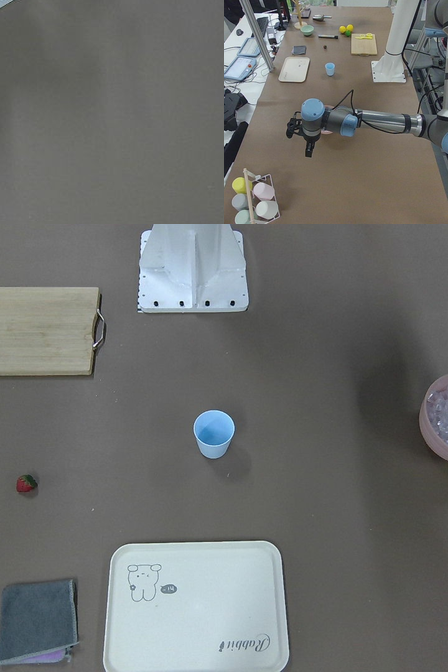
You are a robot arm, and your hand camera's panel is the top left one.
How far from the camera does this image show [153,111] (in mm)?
386

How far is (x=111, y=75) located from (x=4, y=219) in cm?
15.2

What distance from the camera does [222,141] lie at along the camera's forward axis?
376 mm

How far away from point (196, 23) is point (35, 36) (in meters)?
0.143

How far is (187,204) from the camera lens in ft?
1.220

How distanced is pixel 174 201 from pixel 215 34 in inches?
5.83

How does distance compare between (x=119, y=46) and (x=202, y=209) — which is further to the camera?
(x=119, y=46)

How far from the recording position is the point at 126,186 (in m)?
0.379

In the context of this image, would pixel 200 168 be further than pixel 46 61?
No

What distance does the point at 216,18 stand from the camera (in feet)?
1.283

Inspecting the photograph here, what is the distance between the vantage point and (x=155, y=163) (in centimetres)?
38.0

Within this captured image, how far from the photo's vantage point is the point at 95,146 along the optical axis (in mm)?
387

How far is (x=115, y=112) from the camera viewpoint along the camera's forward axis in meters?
0.389

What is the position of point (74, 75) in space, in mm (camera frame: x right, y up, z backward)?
(-33, 32, -398)

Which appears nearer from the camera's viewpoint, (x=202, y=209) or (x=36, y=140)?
(x=202, y=209)

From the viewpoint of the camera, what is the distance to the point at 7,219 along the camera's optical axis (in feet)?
1.268

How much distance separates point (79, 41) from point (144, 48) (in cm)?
5.9

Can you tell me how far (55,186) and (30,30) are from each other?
0.140 metres

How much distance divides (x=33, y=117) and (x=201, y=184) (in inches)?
6.10

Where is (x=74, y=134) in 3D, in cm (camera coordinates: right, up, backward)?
(-3.2, -1.9, -39.1)

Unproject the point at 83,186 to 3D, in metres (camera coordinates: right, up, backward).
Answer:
(-0.024, -0.063, -0.383)
